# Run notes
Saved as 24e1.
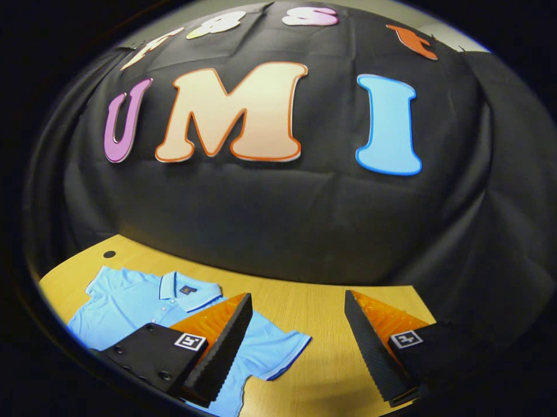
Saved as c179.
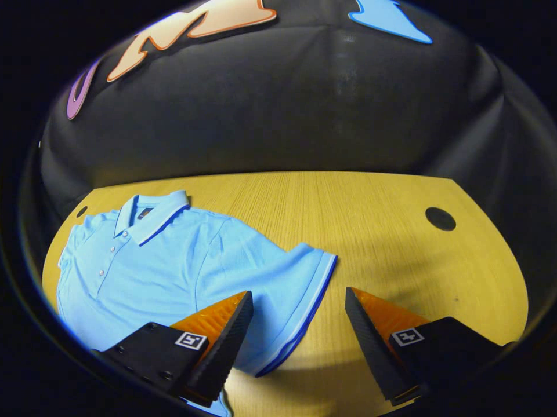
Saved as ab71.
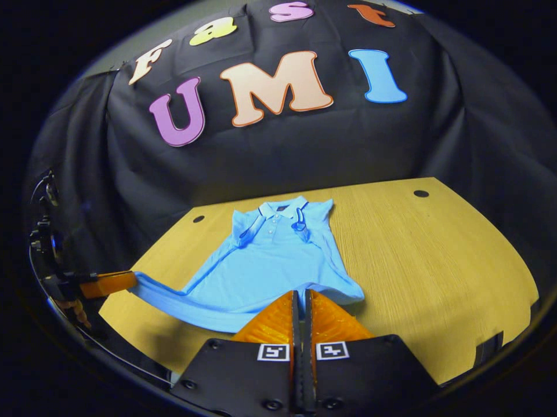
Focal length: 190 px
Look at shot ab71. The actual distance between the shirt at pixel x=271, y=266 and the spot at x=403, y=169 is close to 63.1 centimetres.
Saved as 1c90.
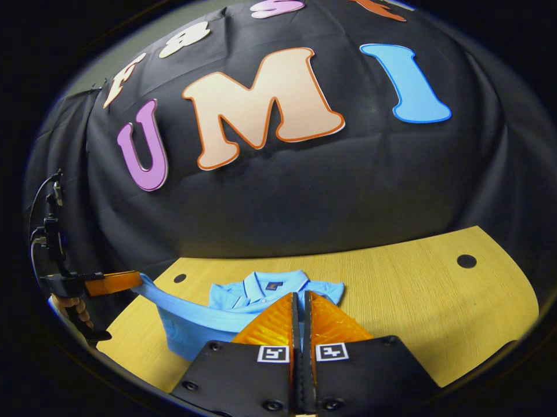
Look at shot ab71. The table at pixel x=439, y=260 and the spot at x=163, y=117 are 102.7 centimetres apart.
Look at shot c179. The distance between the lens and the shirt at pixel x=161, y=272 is 16.6 centimetres.
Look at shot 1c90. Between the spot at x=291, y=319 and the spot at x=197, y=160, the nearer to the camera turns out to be the spot at x=291, y=319.
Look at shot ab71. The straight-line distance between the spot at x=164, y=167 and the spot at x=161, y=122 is 23.3 centimetres.
